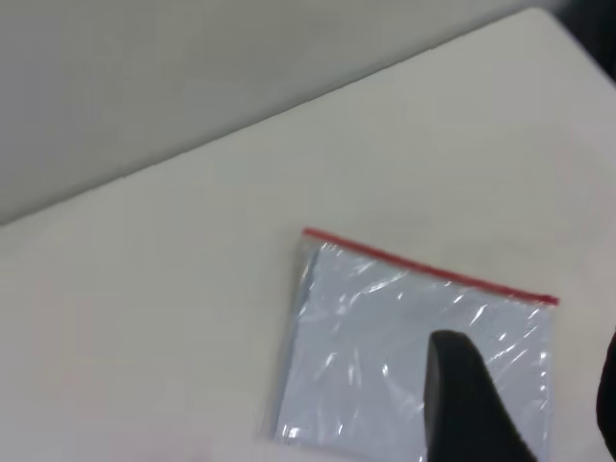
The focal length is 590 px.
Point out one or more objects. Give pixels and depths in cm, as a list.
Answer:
- bag (375, 337): 66.1 cm

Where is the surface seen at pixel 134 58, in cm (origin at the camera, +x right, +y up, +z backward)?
(-16.6, 16.6, -54.7)

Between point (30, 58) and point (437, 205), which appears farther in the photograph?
point (437, 205)

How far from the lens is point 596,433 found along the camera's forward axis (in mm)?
671

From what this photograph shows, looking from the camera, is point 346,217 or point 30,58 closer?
point 30,58

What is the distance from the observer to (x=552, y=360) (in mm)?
695

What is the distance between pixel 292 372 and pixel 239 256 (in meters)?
0.14

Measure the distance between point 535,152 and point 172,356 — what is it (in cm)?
54.9

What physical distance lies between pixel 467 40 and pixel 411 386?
51.8 centimetres

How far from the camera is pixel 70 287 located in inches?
23.88

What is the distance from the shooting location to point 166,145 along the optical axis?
2.279 ft

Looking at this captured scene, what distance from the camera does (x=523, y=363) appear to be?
0.68m

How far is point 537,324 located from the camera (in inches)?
27.90

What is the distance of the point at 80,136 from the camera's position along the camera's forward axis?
599 mm

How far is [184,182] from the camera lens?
2.237 feet

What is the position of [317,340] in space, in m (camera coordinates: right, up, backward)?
(0.003, -0.112, -0.645)

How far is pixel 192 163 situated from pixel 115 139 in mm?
93
